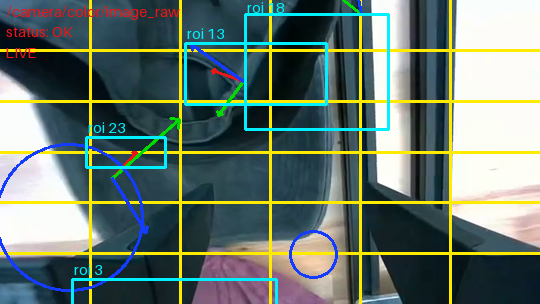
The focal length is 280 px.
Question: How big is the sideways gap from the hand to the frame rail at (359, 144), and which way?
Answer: Probably 2.1 in to the right.

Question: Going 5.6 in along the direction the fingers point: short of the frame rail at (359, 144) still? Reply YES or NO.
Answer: NO.

